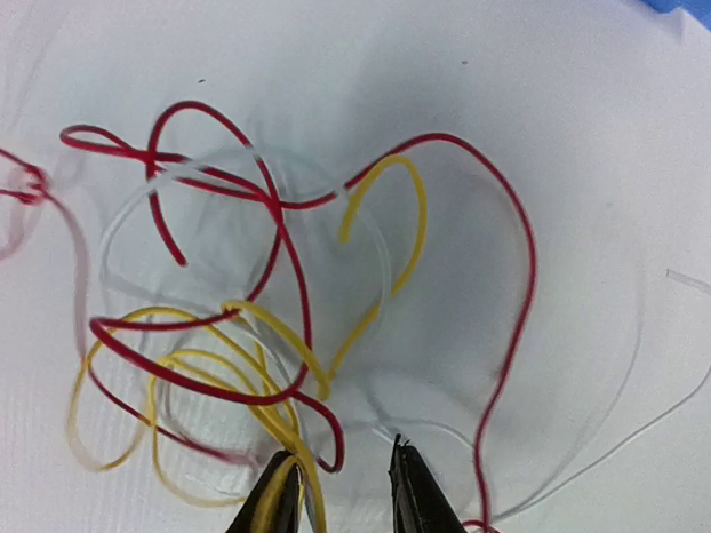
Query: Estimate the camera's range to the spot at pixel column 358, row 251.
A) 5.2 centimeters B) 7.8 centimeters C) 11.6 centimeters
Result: C)
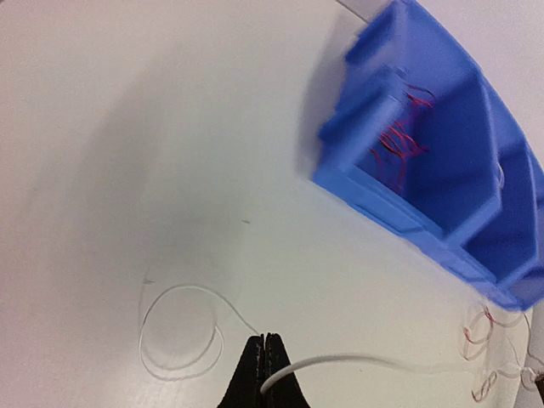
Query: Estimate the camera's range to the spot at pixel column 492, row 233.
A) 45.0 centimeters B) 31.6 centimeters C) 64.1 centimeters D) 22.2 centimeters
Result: B)
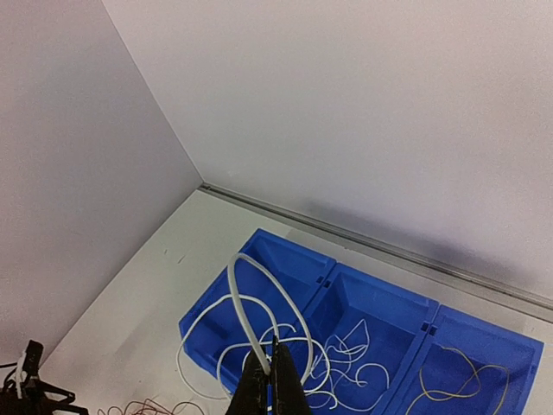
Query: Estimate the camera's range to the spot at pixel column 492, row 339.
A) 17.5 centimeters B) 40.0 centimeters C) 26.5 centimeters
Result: C)
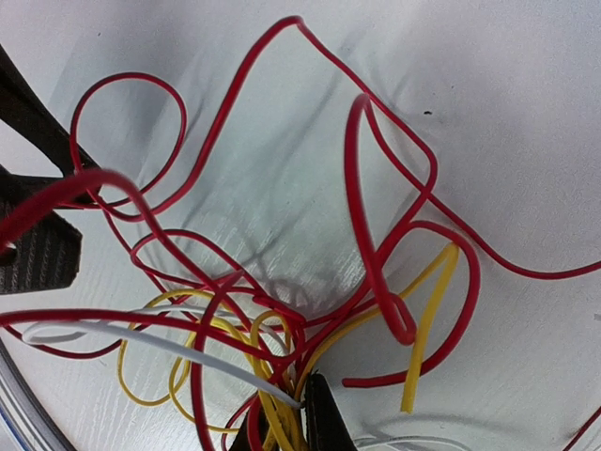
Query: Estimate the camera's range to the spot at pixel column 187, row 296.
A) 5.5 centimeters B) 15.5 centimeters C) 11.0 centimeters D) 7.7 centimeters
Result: C)
